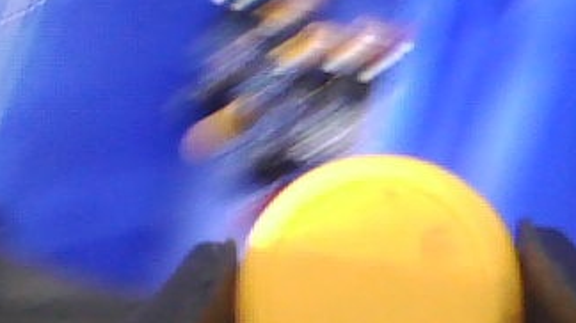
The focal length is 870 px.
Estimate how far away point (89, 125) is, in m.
0.625
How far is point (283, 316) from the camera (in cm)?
10.2
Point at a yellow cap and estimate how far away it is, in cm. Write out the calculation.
Pixel: (379, 311)
Opposite edges: (237, 306), (521, 306)
Apparent size = 521 - 237 = 284 px
True size: about 3.4 cm
Distance = focal length * true size / apparent size = 870 * 3.4 / 284 = 10.4 cm
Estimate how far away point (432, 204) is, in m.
0.108
